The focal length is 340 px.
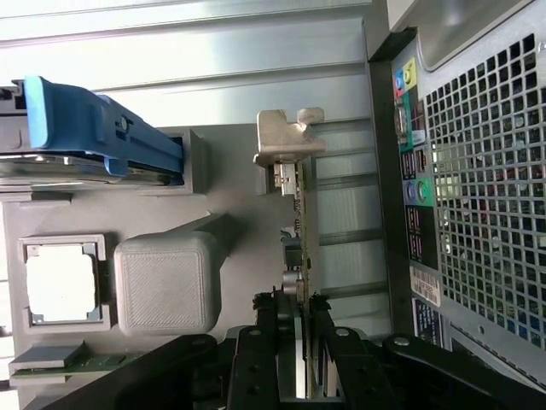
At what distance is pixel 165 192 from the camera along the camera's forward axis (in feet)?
0.68

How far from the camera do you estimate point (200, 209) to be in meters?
0.23

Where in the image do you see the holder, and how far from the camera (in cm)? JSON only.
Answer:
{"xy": [231, 171], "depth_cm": 23.3}

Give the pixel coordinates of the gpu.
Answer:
(300,222)

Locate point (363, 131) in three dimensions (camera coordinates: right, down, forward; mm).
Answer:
(65, -55, 238)

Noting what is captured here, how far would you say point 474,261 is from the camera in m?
0.15

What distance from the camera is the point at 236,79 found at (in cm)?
23.5

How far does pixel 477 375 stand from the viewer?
0.08 meters

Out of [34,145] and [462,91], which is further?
[462,91]

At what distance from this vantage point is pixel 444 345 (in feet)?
0.74

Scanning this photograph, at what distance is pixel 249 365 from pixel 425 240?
0.15 meters

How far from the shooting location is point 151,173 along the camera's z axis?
0.16m

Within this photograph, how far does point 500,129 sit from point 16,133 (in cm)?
15.9

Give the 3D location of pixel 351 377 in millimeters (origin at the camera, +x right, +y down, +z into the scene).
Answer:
(19, 40, 80)

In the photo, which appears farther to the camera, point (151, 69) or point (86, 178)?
point (151, 69)

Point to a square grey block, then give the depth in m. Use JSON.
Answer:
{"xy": [166, 283], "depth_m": 0.095}

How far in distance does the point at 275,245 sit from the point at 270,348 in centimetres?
14.0

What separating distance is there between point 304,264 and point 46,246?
17.8 cm

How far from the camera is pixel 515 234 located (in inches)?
5.00
